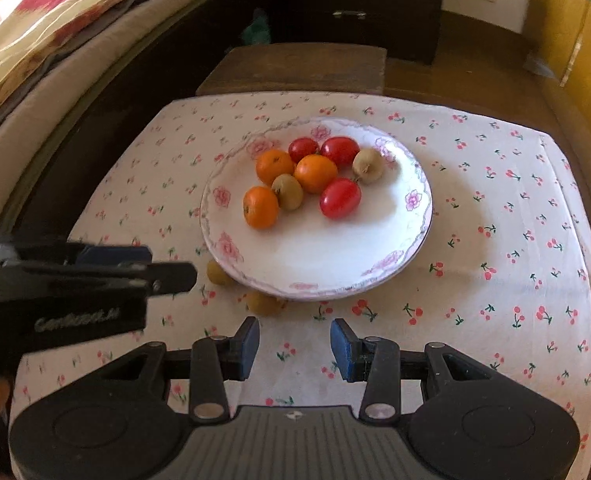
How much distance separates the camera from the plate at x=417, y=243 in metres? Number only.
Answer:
0.187
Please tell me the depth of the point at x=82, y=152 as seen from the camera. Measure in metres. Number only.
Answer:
0.305
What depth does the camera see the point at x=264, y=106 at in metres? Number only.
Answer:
0.347
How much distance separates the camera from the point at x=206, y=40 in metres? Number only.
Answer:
0.524
